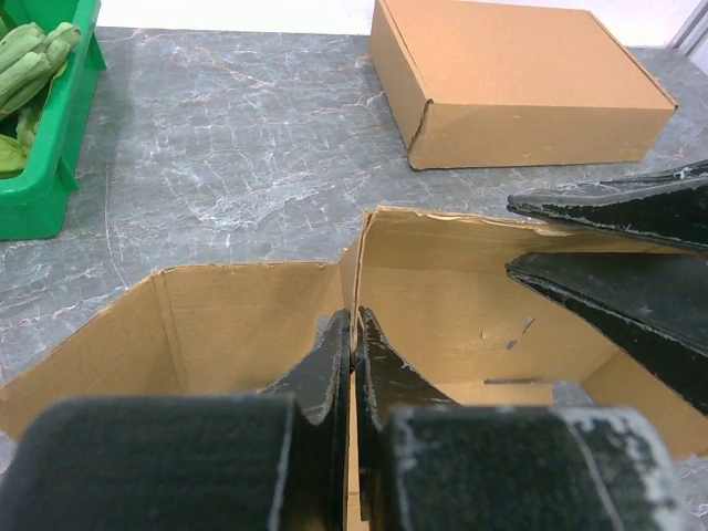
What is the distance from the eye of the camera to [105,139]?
1.168 feet

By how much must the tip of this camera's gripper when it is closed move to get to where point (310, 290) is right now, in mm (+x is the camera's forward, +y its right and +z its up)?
(43, -20, 9)

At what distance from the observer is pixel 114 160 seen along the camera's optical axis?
345 millimetres

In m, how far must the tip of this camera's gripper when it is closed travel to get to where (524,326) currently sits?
0.10

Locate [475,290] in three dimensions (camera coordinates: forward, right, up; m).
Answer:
(0.181, 0.047, -0.010)

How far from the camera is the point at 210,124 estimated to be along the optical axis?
38.5cm

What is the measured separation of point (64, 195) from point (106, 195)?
0.03 metres

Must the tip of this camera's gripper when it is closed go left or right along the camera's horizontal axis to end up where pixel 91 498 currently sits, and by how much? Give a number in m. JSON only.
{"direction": "left", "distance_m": 0.016}

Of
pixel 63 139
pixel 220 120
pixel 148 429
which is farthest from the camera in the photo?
pixel 220 120

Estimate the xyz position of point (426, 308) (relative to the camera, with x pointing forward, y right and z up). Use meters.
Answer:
(0.188, 0.028, -0.018)

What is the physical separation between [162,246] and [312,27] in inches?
13.50

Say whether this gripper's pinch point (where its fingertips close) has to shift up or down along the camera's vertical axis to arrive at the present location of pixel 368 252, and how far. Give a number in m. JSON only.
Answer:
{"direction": "up", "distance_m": 0.024}

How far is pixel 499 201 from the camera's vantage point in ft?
1.27

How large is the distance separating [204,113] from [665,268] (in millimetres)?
380

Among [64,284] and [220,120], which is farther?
[220,120]

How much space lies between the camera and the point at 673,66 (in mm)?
594

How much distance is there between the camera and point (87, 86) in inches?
14.29

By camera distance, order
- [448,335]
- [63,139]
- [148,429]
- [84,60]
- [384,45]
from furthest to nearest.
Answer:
1. [384,45]
2. [84,60]
3. [63,139]
4. [448,335]
5. [148,429]

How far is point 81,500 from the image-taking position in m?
0.03

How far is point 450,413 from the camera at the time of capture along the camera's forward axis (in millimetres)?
33

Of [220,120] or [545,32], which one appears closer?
[220,120]

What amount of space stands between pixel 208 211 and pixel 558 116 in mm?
311

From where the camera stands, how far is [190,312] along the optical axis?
0.19 meters

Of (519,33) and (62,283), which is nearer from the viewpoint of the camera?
(62,283)

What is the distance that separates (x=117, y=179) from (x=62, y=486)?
1.174 ft

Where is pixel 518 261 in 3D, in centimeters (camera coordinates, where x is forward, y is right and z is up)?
(14.7, 5.3, 0.2)

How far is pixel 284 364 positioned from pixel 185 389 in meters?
0.05
